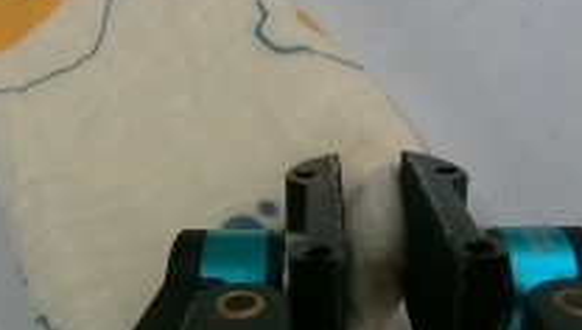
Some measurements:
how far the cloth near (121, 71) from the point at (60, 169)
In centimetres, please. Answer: About 3 centimetres.
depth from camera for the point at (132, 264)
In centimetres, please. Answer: About 10 centimetres.
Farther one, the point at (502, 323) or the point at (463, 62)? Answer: The point at (463, 62).
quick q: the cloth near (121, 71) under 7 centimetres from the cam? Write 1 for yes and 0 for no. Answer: 0
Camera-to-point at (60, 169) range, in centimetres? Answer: About 12 centimetres.
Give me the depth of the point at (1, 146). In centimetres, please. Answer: About 13 centimetres.
